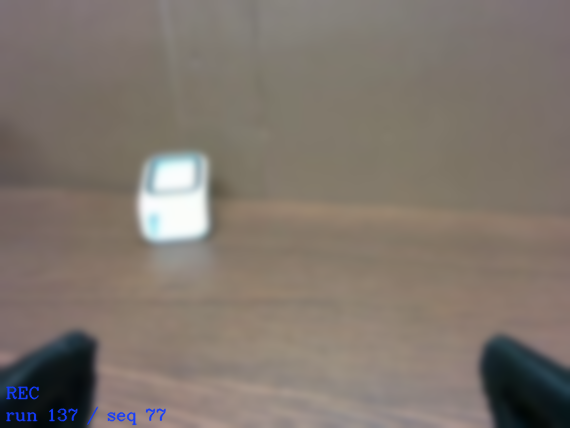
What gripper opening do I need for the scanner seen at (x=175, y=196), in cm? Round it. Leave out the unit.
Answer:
9
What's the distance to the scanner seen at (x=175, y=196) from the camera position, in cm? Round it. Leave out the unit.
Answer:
52
